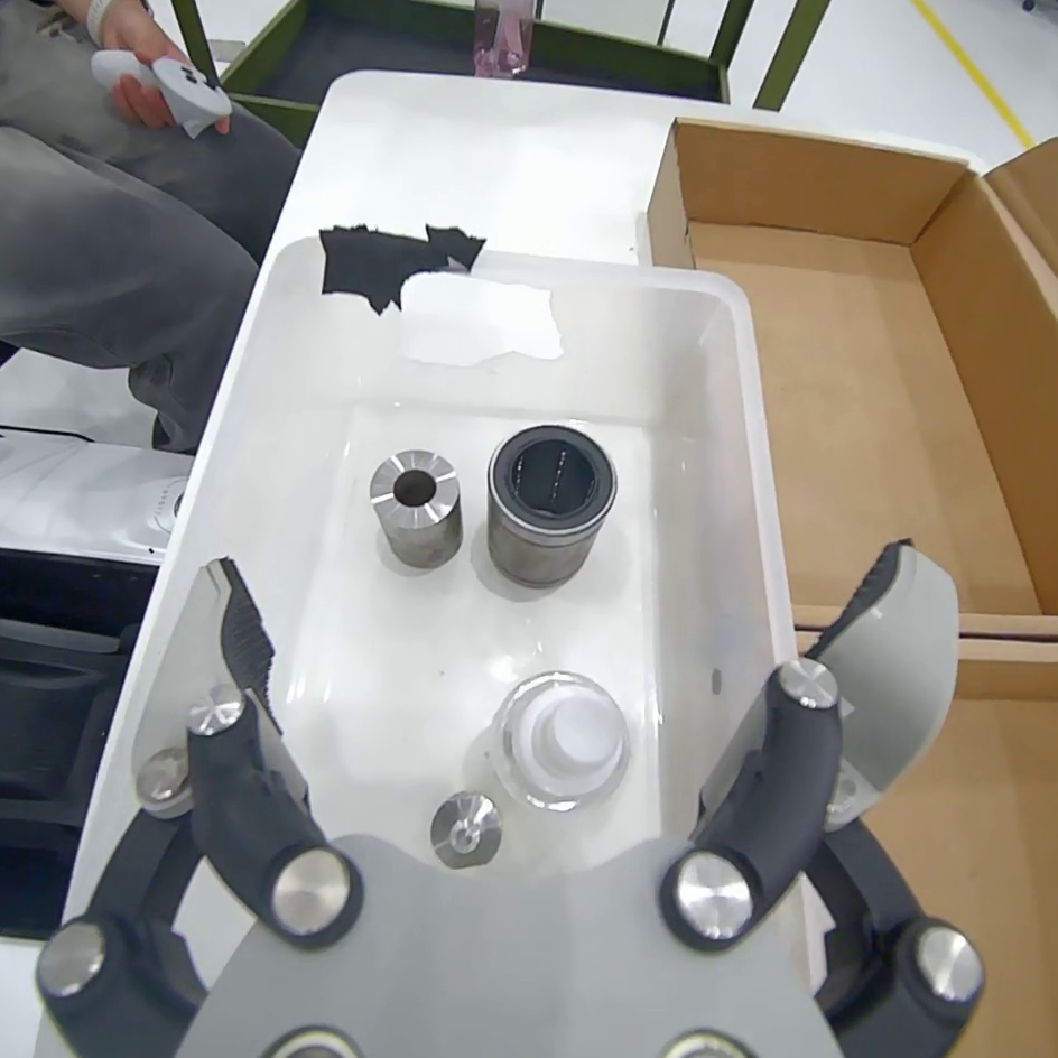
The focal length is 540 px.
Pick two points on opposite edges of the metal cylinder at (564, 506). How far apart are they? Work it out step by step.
Actual size ≈ 4.8 cm
Edge pixels: (489, 506), (611, 506)
Size in the image = 611 − 489 = 122 px
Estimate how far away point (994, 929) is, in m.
0.217
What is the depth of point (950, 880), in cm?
22.4
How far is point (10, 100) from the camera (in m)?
0.452
